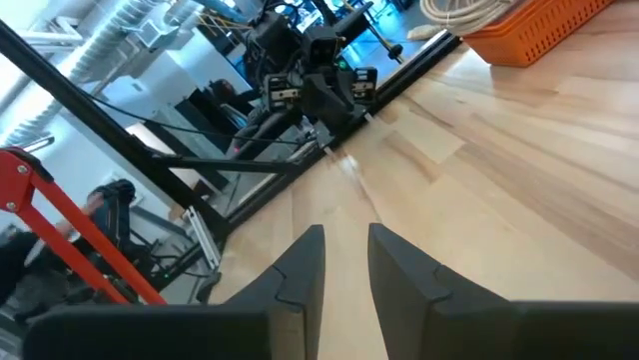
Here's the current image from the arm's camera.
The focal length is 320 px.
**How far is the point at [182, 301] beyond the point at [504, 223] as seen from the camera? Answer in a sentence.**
It's 16.0 in farther away.

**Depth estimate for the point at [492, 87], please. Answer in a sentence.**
Its depth is about 17.1 in.

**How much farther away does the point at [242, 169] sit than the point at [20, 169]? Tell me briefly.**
Roughly 16.7 in.

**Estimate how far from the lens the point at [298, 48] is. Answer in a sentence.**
Its depth is about 20.4 in.

